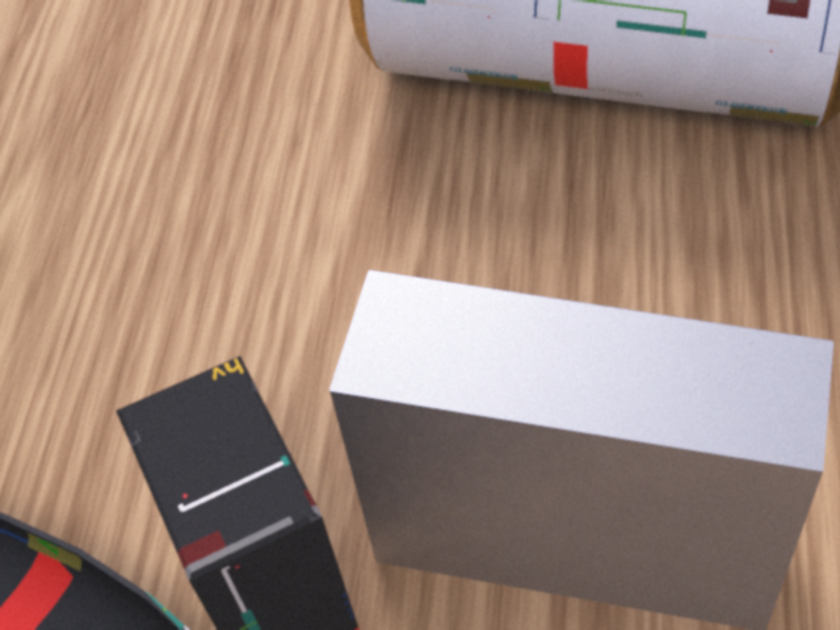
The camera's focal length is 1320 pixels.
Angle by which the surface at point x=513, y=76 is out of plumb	22°
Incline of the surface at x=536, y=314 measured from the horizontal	0°
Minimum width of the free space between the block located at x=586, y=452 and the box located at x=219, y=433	0.4 inches
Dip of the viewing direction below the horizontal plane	55°
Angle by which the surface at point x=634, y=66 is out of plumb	1°
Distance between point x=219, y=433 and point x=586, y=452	2.3 inches
